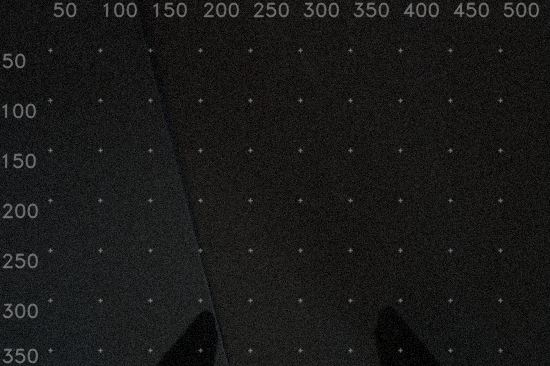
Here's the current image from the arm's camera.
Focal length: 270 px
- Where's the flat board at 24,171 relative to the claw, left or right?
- The answer is left.
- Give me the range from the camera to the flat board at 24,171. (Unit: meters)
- Maybe 0.210m.
